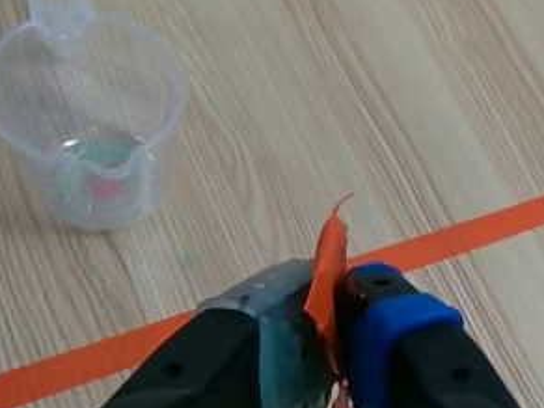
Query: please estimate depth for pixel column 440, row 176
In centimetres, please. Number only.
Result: 48.1
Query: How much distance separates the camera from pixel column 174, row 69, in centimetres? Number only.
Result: 39.9
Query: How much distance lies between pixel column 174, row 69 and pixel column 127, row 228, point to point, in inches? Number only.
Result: 3.9
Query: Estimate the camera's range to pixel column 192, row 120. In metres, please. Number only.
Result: 0.484
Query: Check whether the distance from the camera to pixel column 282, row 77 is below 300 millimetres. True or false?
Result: false
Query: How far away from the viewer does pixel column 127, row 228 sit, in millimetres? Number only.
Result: 443
